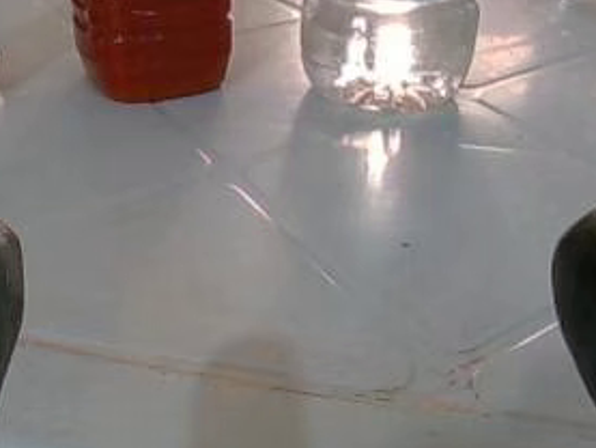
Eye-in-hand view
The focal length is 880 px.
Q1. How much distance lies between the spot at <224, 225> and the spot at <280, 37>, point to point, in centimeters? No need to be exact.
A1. About 17 centimeters

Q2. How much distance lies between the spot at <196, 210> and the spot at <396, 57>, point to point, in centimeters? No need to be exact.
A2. About 10 centimeters

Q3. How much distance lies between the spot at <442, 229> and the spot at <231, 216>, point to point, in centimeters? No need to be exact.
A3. About 6 centimeters

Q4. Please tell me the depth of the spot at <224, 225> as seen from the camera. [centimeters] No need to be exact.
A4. About 24 centimeters

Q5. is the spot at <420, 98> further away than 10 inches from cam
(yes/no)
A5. Yes

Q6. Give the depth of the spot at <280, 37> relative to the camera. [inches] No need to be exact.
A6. About 15 inches

